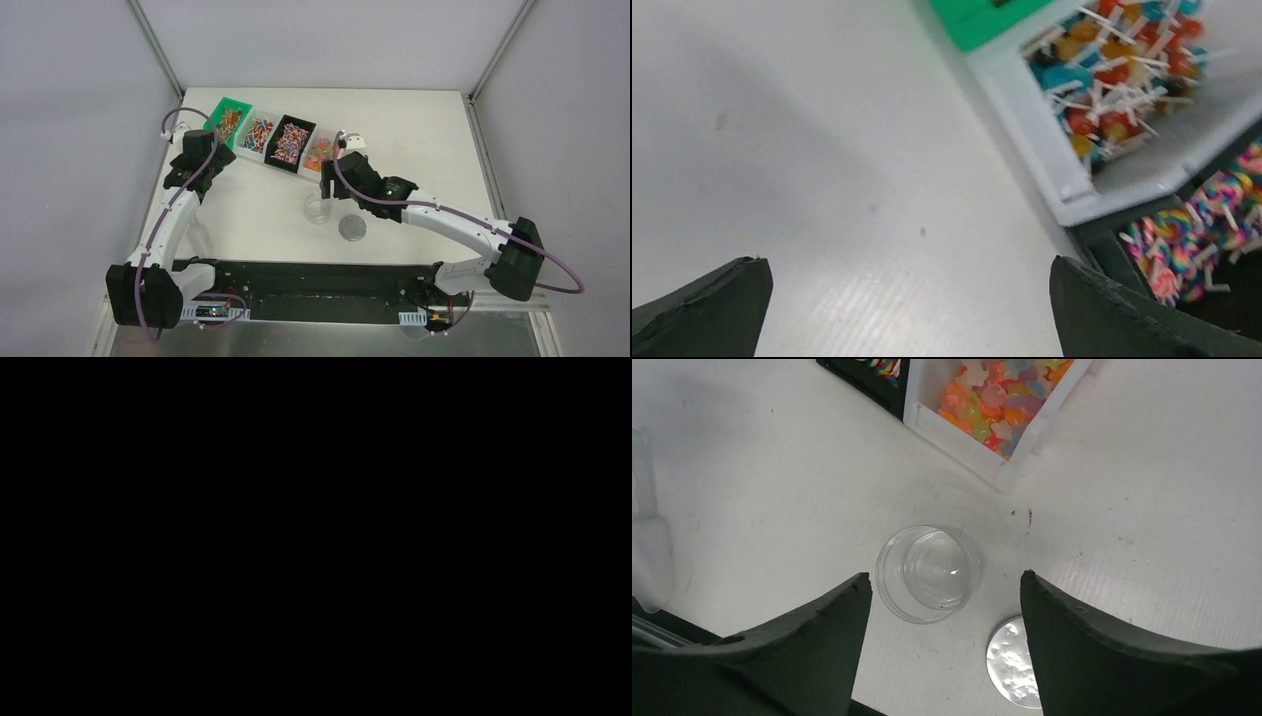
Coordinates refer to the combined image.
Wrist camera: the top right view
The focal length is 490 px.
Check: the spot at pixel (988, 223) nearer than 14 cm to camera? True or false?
False.
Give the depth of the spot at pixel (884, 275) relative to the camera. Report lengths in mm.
In this image, the depth of the spot at pixel (884, 275) is roughly 297 mm.
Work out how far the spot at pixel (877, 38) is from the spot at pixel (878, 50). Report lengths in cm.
Measured in 3D, the distance from the spot at pixel (877, 38) to the spot at pixel (878, 50) is 0.7 cm.
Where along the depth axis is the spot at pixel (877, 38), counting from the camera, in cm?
Seen from the camera, the spot at pixel (877, 38) lies at a depth of 29.8 cm.
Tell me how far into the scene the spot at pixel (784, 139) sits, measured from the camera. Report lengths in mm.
The distance from the camera to the spot at pixel (784, 139) is 277 mm.
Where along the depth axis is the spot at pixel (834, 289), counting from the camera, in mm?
The range from the camera to the spot at pixel (834, 289) is 285 mm.
